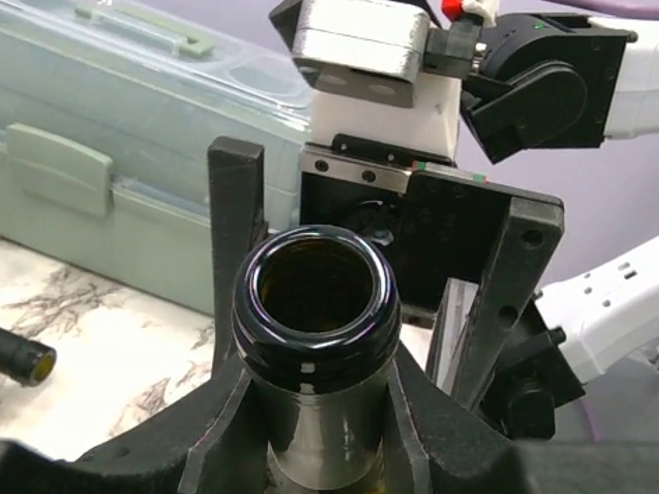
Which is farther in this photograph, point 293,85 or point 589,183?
point 589,183

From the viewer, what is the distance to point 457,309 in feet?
0.80

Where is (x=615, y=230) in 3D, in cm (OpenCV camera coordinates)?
(35.3, -2.0, 66.1)

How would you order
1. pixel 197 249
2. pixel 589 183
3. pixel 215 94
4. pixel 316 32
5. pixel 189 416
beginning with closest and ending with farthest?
pixel 189 416 → pixel 316 32 → pixel 215 94 → pixel 197 249 → pixel 589 183

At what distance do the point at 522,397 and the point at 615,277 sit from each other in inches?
4.31

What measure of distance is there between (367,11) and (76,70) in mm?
354

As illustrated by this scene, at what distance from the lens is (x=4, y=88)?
0.47 metres

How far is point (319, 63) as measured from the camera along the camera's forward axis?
0.18m

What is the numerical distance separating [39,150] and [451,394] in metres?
0.40

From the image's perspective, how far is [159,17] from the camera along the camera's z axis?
0.56m

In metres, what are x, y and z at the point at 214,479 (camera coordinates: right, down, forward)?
(-0.016, 0.032, 0.074)

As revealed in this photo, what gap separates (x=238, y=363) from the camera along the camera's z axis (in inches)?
4.64

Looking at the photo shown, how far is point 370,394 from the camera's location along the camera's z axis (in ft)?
0.32

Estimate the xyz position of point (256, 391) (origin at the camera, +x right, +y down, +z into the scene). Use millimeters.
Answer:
(-14, 28, 105)

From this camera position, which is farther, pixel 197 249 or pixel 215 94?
pixel 197 249

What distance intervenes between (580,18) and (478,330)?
7.30 inches

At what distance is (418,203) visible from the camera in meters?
0.22

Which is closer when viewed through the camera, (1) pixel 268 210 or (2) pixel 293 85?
(1) pixel 268 210

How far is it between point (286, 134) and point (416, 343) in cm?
27.1

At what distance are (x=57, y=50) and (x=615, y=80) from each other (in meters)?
0.41

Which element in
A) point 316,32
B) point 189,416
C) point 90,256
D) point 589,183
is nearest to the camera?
point 189,416

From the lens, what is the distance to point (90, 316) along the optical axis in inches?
19.20

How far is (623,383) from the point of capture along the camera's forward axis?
627mm
